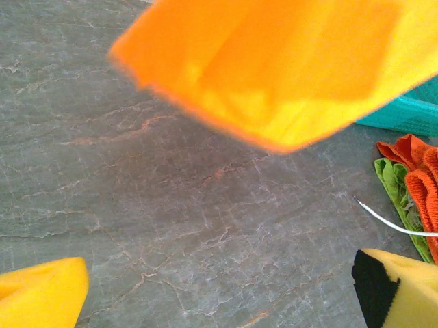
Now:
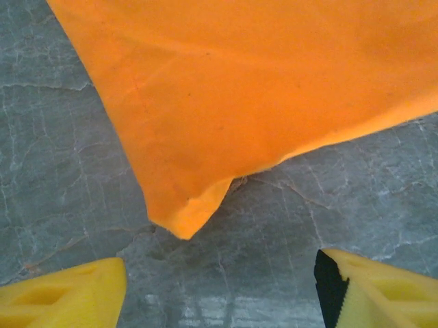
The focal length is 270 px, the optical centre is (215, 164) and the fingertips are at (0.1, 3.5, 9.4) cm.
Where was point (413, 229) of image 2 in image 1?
[223, 295]
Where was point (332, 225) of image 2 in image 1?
[188, 299]
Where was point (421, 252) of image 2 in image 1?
[228, 306]
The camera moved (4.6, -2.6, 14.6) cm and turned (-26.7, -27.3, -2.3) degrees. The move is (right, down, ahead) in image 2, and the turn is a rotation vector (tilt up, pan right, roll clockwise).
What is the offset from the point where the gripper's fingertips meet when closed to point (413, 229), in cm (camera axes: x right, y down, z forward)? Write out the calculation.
Same point in image 1: (223, 295)
Lens distortion: small
Corrected for the turn = (223, 295) rotated by (26.7, 27.3, 2.3) degrees = (355, 168)
Shift in y = 168 - 229 = -61 px
Pixels from centre = 168 - 164 = 4 px
Depth = (focal length * move down - pixels from centre * move ahead) / shift = (270 * (-2.6) - 4 * 14.6) / (-61) = (-702 - 58.4) / (-61) = -760.4 / (-61) = 12.5 cm
Right of the camera ≈ 9.3 cm
Down from the camera ≈ 3.1 cm
Offset = (right, down, depth) - fingertips = (9.3, 3.1, 12.5) - (0.1, 3.5, 9.4) = (9.2, -0.4, 3.1) cm
Between the fingers? no
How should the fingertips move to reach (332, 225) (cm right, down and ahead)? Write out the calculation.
Same point in image 1: (188, 299)
Lens distortion: small
Corrected for the turn = (188, 299) rotated by (26.7, 27.3, 2.3) degrees = (317, 167)
Shift in y = 167 - 225 = -58 px
Pixels from centre = 167 - 164 = 3 px
Depth = (focal length * move down - pixels from centre * move ahead) / shift = (270 * (-2.6) - 3 * 14.6) / (-58) = (-702 - 43.8) / (-58) = -745.8 / (-58) = 12.9 cm
Right of the camera = (x - centre x) * depth / focal length = (332 - 215) * 12.9 / 270 = 5.6 cm
Down from the camera = (y - centre y) * depth / focal length = (225 - 164) * 12.9 / 270 = 2.9 cm
Offset = (right, down, depth) - fingertips = (5.6, 2.9, 12.9) - (0.1, 3.5, 9.4) = (5.5, -0.6, 3.5) cm
Between the fingers? no
